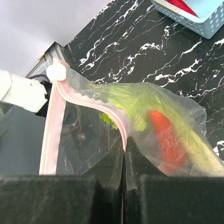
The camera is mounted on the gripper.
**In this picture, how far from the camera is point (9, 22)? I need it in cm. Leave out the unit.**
65.3

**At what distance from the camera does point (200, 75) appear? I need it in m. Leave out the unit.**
0.445

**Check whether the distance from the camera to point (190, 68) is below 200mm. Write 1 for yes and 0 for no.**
0

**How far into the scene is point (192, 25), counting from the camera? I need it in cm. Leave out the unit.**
44.8

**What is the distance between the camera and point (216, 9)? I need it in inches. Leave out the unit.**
15.1

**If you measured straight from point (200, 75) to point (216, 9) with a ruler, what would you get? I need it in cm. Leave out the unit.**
13.5

